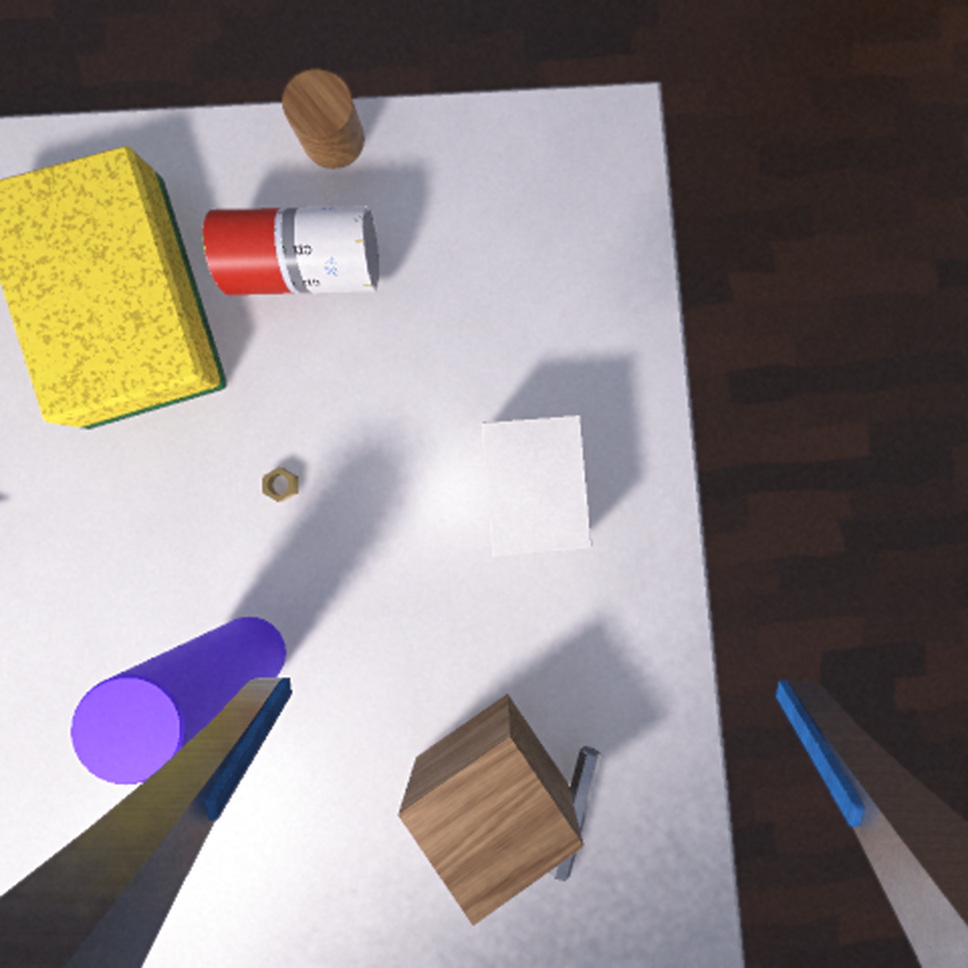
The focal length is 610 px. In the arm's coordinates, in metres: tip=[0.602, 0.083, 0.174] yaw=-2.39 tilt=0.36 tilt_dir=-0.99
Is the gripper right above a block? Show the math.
Block: pixel (537, 485)
Going straight down, the gripper lands at: (515, 592)
Gap right in the image ≈ 0.008 m
Gap up in the image ≈ 0.048 m
Image right, in the arm's axes = (cos(yaw), sin(yaw)) = (cos(-2.39), sin(-2.39)) = (-0.731, -0.683)
Image up, in the arm's axes = (-sin(yaw), cos(yaw)) = (0.683, -0.731)
Move = gap right · image right + gap up · image up = 0.008 · (-0.731, -0.683) + 0.048 · (0.683, -0.731) = (0.027, -0.041) m
Target = tip + move = (0.602, 0.083) + (0.027, -0.041) = (0.629, 0.042) m
Distance to move = √(0.027² + (-0.041)²) = 0.049 m
Lined up (within 0.02 m)? 0.049 ≥ 0.02, so no
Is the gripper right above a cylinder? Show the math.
Cylinder: pixel (170, 698)
Going straight down, the gripper lands at: (515, 592)
Gap right in the image ≈ -0.103 m
Gap up in the image ≈ -0.016 m
Image right, in the arm's axes = (cos(yaw), sin(yaw)) = (cos(-2.39), sin(-2.39)) = (-0.731, -0.683)
Image up, in the arm's axes = (-sin(yaw), cos(yaw)) = (0.683, -0.731)
Move = gap right · image right + gap up · image up = -0.103 · (-0.731, -0.683) + (-0.016) · (0.683, -0.731) = (0.064, 0.082) m
Target = tip + move = (0.602, 0.083) + (0.064, 0.082) = (0.666, 0.165) m
Distance to move = √(0.064² + 0.082²) = 0.104 m
Lined up (within 0.02 m)? 0.104 ≥ 0.02, so no
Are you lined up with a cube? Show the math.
Cube: pixel (491, 809)
Going straight down, the gripper lands at: (515, 592)
Gap right in the image ≈ -0.010 m
Gap up in the image ≈ -0.070 m
Image right, in the arm's axes = (cos(yaw), sin(yaw)) = (cos(-2.39), sin(-2.39)) = (-0.731, -0.683)
Image up, in the arm's axes = (-sin(yaw), cos(yaw)) = (0.683, -0.731)
Move = gap right · image right + gap up · image up = -0.010 · (-0.731, -0.683) + (-0.070) · (0.683, -0.731) = (-0.041, 0.058) m
Target = tip + move = (0.602, 0.083) + (-0.041, 0.058) = (0.561, 0.141) m
Distance to move = √((-0.041)² + 0.058²) = 0.071 m
Lined up (within 0.02 m)? 0.071 ≥ 0.02, so no
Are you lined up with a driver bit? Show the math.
Driver bit: pixel (579, 799)
Going straight down, the gripper lands at: (515, 592)
Gap right in the image ≈ 0.027 m
Gap up in the image ≈ -0.087 m
Image right, in the arm's axes = (cos(yaw), sin(yaw)) = (cos(-2.39), sin(-2.39)) = (-0.731, -0.683)
Image up, in the arm's axes = (-sin(yaw), cos(yaw)) = (0.683, -0.731)
Move = gap right · image right + gap up · image up = 0.027 · (-0.731, -0.683) + (-0.087) · (0.683, -0.731) = (-0.079, 0.045) m
Target = tip + move = (0.602, 0.083) + (-0.079, 0.045) = (0.523, 0.128) m
Distance to move = √((-0.079)² + 0.045²) = 0.091 m
Lined up (within 0.02 m)? 0.091 ≥ 0.02, so no
